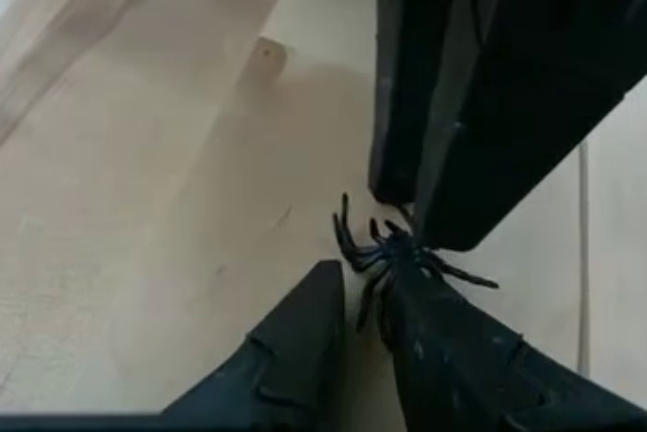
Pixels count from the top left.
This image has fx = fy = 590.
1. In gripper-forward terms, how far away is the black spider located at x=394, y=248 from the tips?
The black spider located at x=394, y=248 lies ahead of the gripper tips, along the gripper axis, by 1.2 cm.
